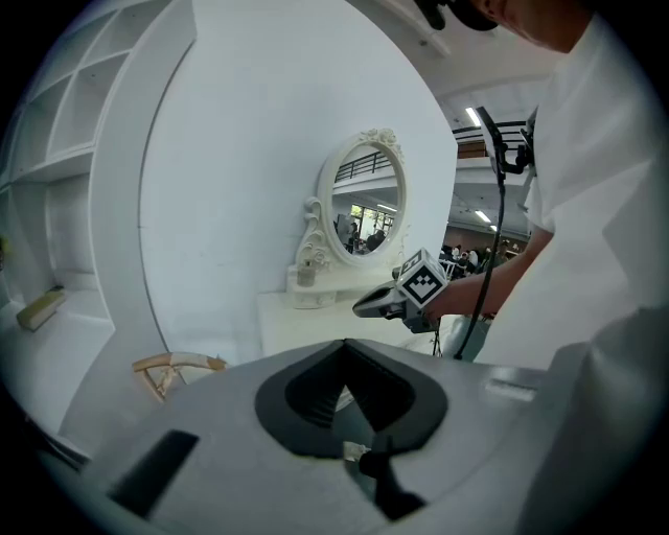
Query: Would you say the spot at pixel x=345, y=282 lies more than 2 meters from where the camera is? (Y/N)
Result: N
Query: Would you say the spot at pixel x=298, y=336 lies more than 0.35 meters from where the camera is? (Y/N)
Result: Y
Query: Would you say the spot at pixel x=327, y=228 lies more than 0.4 meters from where the camera is? (Y/N)
Result: Y
Query: Would you say the spot at pixel x=269, y=300 lies more than 0.3 meters from where the camera is? (Y/N)
Result: Y
Query: Would you say the spot at pixel x=211, y=348 lies more than 0.5 meters from where the camera is? (Y/N)
Result: Y
Query: Would you say the spot at pixel x=255, y=225 lies more than 0.3 meters from where the camera is? (Y/N)
Result: Y
Query: The spot at pixel x=333, y=317 — depth?
Result: It's roughly 0.648 meters from the lens.
Query: How distant is the spot at pixel x=269, y=300 from the spot at pixel x=327, y=228?
Result: That's roughly 0.418 meters.
